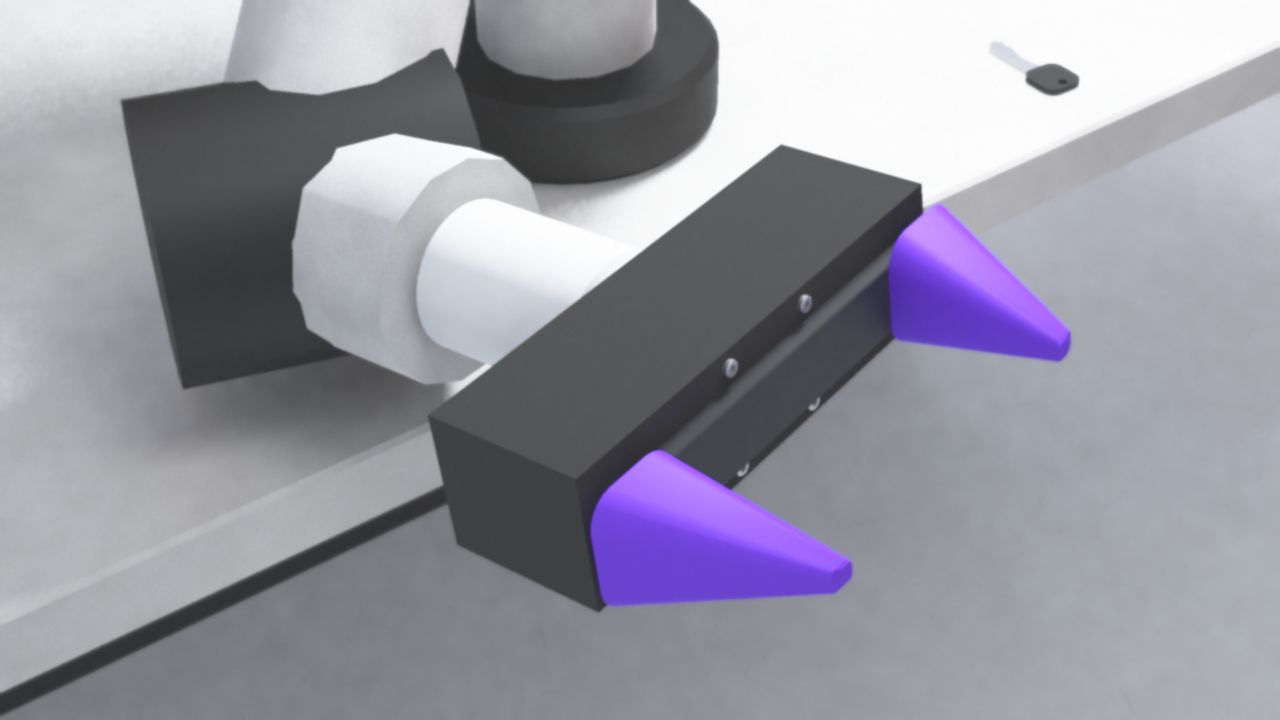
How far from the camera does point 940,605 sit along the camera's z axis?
1670 mm

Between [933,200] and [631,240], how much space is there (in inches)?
4.77

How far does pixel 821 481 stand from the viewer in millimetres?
1796

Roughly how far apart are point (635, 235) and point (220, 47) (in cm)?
23.5

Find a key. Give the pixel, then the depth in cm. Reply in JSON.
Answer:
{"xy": [1038, 74], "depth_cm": 82.8}

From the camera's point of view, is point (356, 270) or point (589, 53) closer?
point (356, 270)

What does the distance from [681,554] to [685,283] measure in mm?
95

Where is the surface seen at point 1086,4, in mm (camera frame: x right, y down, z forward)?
(203, -161, 883)

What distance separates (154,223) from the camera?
57.8 centimetres

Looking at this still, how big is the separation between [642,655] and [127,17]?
0.880 meters

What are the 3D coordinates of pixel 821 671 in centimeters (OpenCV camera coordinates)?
(15.0, 25.8, 161.2)

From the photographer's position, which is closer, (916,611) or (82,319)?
(82,319)

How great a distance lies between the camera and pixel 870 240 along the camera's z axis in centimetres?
55.0

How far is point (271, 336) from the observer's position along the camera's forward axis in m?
0.603

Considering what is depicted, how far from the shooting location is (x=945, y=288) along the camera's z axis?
54.1cm

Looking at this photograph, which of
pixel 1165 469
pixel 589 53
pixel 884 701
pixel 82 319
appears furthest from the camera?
pixel 1165 469

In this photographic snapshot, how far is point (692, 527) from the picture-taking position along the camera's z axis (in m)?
0.468

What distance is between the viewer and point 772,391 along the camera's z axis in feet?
1.707
